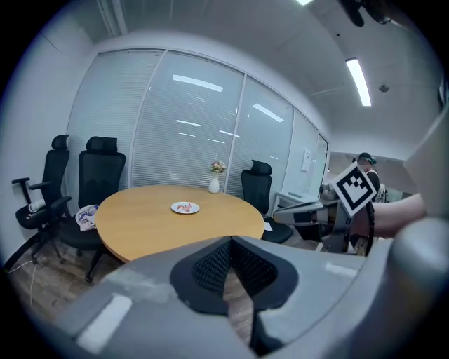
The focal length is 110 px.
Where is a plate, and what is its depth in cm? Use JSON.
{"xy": [184, 207], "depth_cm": 55.9}
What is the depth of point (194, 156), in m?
1.111
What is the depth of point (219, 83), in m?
1.014
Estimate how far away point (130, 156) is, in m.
0.838
